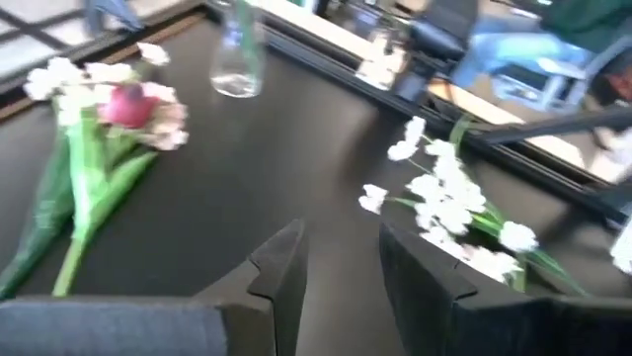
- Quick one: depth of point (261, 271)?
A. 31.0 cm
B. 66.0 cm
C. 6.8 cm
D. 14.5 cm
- C
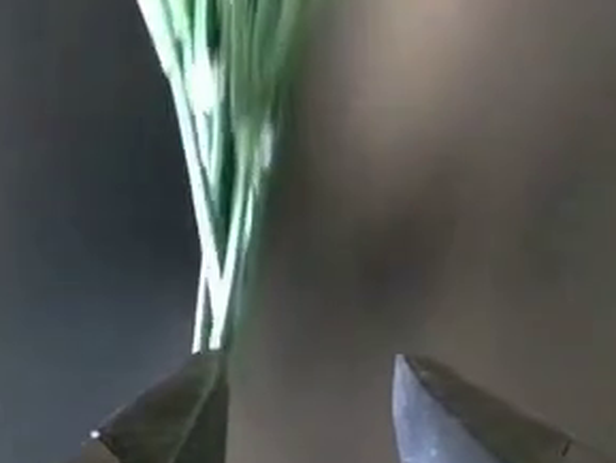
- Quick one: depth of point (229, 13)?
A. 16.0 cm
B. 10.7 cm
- B
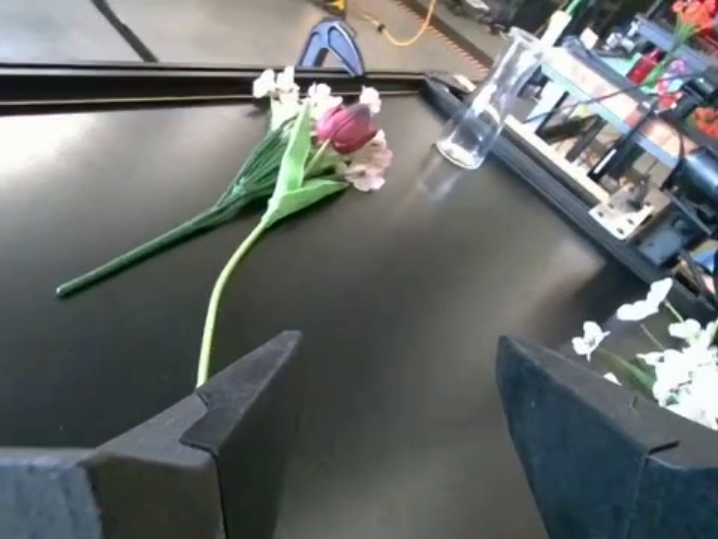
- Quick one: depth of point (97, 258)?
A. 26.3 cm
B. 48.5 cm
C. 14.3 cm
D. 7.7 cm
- A
